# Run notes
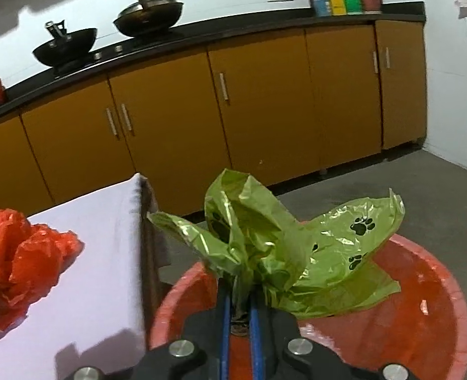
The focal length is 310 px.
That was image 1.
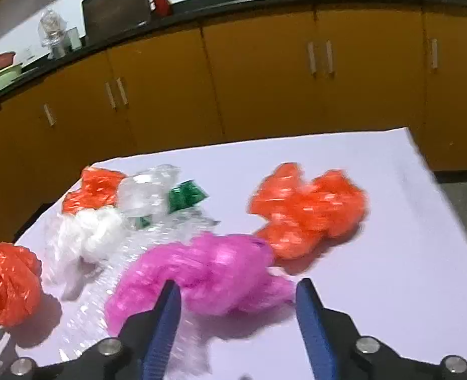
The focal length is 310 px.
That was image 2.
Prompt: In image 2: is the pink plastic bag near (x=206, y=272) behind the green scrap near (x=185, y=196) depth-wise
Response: No.

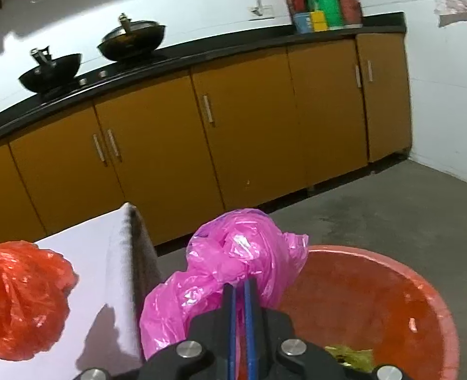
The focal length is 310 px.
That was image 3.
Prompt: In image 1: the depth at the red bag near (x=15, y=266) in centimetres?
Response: 12.6 cm.

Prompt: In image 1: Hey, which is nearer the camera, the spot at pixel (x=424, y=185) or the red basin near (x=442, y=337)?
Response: The red basin near (x=442, y=337).

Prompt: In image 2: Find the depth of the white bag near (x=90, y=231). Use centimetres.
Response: 27.6 cm.

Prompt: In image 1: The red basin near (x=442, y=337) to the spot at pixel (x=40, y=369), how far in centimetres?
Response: 36.7 cm.

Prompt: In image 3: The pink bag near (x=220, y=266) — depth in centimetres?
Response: 12.0 cm.

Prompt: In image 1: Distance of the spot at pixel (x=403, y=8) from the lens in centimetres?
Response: 130.8 cm.

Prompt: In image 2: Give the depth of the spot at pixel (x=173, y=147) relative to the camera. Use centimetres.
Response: 121.4 cm.

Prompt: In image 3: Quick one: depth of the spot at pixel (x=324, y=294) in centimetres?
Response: 36.0 cm.

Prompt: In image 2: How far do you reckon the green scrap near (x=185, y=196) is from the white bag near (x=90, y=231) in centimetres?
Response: 10.2 cm.

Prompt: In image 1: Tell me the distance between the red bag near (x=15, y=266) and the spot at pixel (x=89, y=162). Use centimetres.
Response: 109.1 cm.

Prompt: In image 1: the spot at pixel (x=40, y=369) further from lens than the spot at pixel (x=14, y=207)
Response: No.

